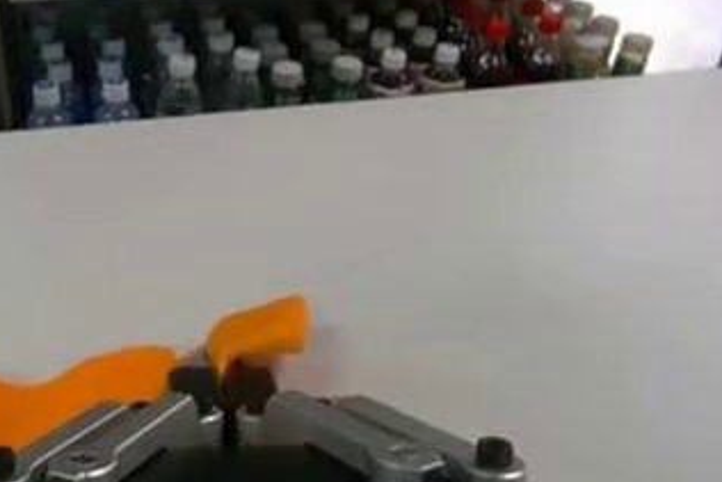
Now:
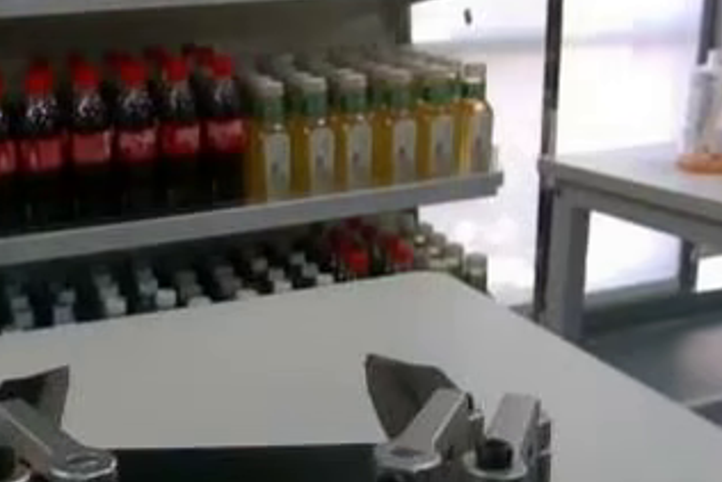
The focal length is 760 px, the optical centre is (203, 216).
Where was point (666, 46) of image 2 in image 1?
out of view
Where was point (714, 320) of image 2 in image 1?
out of view
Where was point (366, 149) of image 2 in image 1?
out of view
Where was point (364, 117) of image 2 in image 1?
out of view
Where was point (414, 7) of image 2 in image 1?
out of view
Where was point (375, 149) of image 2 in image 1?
out of view
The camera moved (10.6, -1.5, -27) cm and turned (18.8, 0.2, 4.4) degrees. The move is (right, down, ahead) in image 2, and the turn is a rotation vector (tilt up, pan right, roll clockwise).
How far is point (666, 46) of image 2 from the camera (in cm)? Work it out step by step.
Same point in image 1: out of view, so can't triangulate
Depth by eye: about 208.6 cm
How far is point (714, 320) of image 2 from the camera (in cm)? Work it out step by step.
Same point in image 1: out of view, so can't triangulate
Depth by eye: about 227.9 cm
